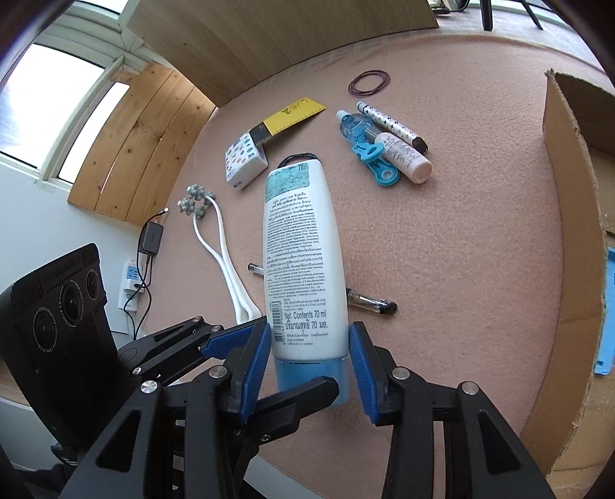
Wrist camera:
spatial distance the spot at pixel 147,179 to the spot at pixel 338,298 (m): 0.569
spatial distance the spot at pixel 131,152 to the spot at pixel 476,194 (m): 0.646
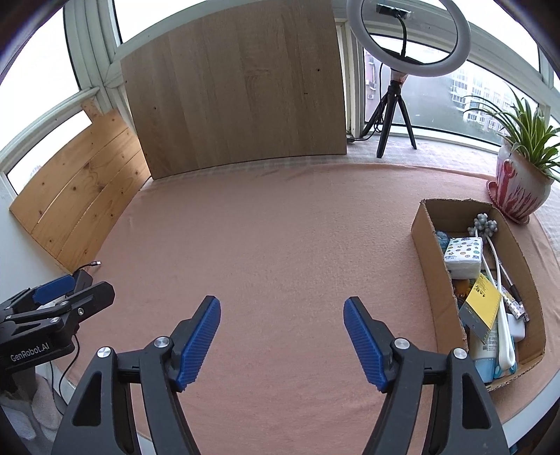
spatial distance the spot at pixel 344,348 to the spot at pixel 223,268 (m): 0.199
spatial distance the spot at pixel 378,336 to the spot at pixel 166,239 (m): 0.393
